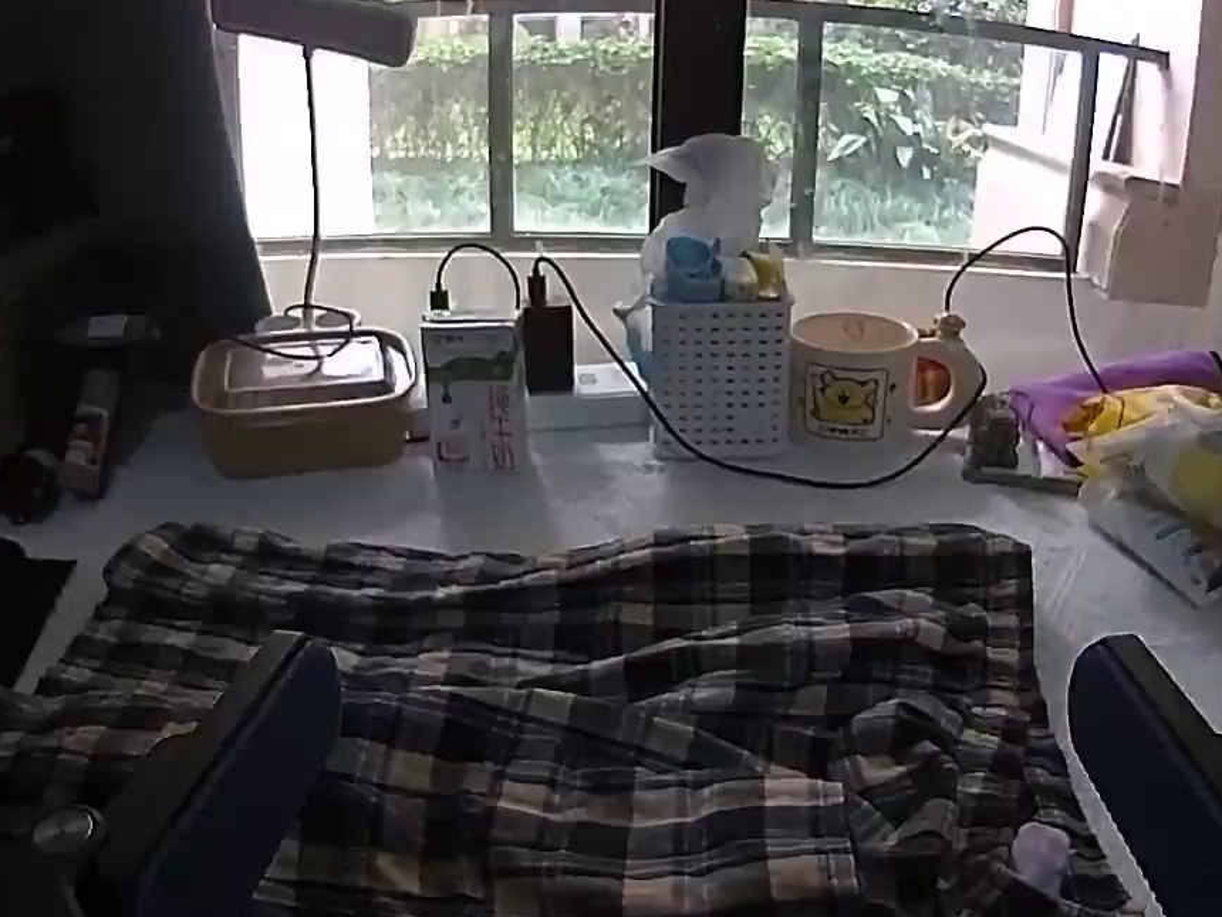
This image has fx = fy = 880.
<question>For the white basket at [716, 371] to reach the location of the mug at [858, 364], what distances along the camera's left/right, up/down and forward/back are needed? I need it in meters.</question>
<answer>0.098 right / 0.005 up / 0.003 forward</answer>
<question>The gripper's maximum opening is 0.2 m. Is the white basket at [716, 371] narrow enough to go between the fingers? (yes/no)</question>
<answer>yes</answer>
